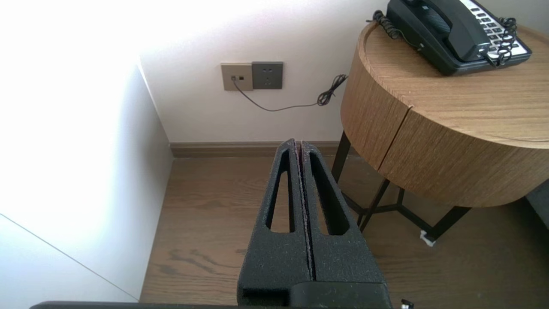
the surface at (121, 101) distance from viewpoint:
65.1 centimeters.
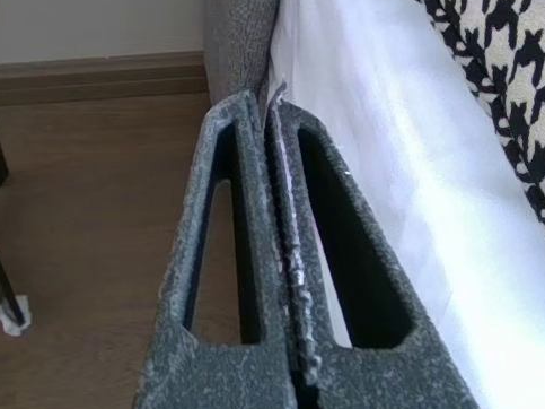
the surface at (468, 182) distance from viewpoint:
27.7 centimeters.
